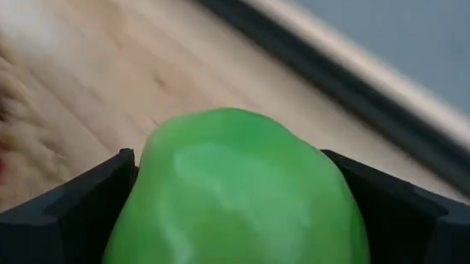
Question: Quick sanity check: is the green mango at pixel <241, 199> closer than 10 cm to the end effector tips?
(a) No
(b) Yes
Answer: b

